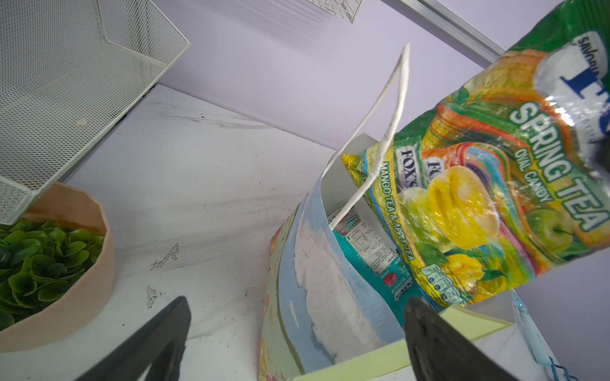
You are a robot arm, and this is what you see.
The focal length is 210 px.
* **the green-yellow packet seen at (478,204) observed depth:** 132 millimetres.
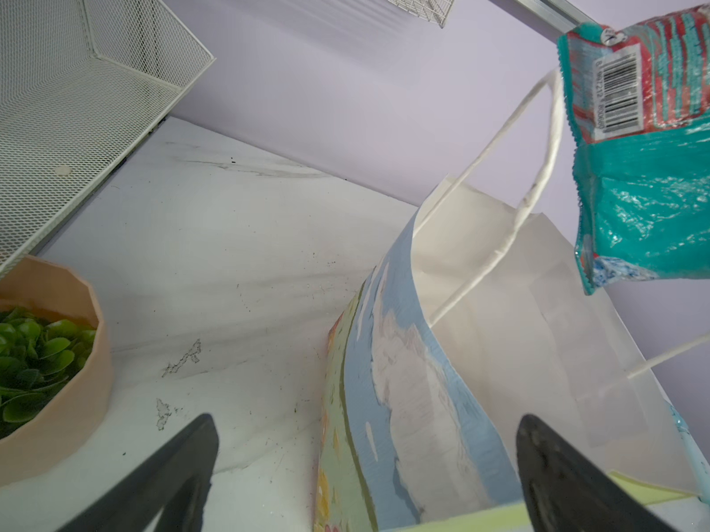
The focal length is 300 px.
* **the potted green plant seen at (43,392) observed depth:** 201 millimetres.
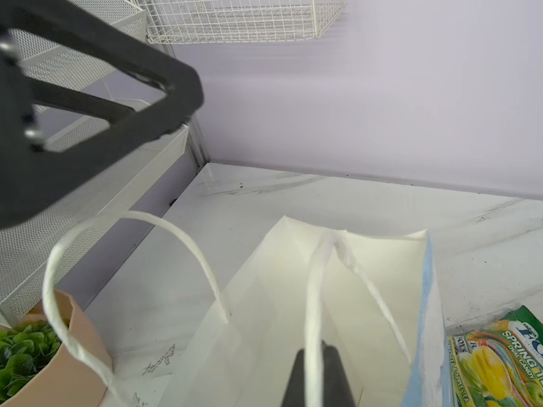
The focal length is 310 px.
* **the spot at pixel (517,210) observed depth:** 515 millimetres.
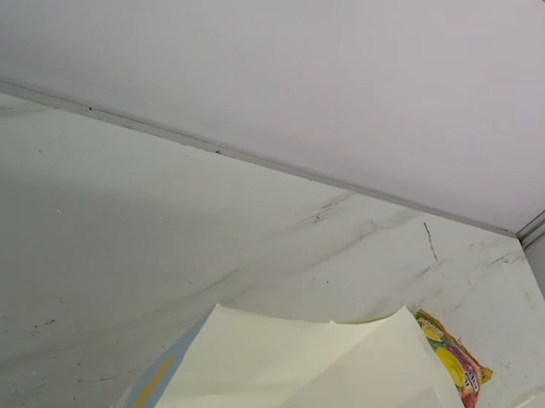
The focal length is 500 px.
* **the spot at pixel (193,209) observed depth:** 594 millimetres.
